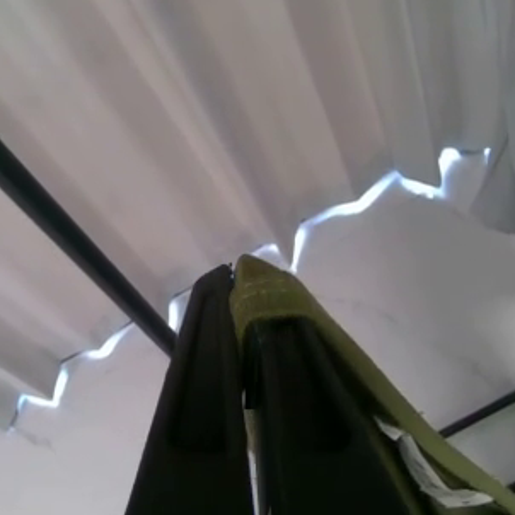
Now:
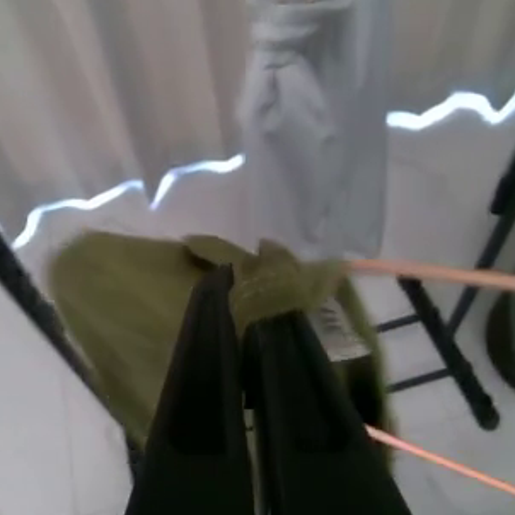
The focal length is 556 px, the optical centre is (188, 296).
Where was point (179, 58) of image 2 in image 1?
[289, 111]
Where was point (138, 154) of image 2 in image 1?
[267, 217]
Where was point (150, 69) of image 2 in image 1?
[262, 130]
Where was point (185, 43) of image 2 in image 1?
[292, 94]
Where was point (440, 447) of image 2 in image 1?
out of view
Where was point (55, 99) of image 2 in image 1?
[174, 189]
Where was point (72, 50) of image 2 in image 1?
[182, 137]
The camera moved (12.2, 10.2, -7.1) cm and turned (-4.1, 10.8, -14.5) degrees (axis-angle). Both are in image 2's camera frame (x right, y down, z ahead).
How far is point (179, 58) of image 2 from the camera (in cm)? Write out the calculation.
Same point in image 1: (289, 111)
Lens distortion: small
Corrected for the turn = (289, 111) rotated by (4.1, -10.8, 14.5) degrees = (233, 89)
Disparity in x = 233 - 179 = 54 px
Pixels from centre = 233 - 188 = 45 px
Depth = (focal length * move right - pixels from centre * move ahead) / disparity = (556 * 12.2 - 45 * (-7.1)) / 54 = (6783.2 - (-319.5)) / 54 = 7102.7 / 54 = 131.5 cm
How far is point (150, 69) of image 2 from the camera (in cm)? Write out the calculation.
Same point in image 1: (262, 130)
Lens distortion: small
Corrected for the turn = (262, 130) rotated by (4.1, -10.8, 14.5) degrees = (203, 100)
Disparity in x = 203 - 150 = 53 px
Pixels from centre = 203 - 188 = 15 px
Depth = (focal length * move right - pixels from centre * move ahead) / disparity = (556 * 12.2 - 15 * (-7.1)) / 53 = (6783.2 - (-106.5)) / 53 = 6889.7 / 53 = 130.0 cm
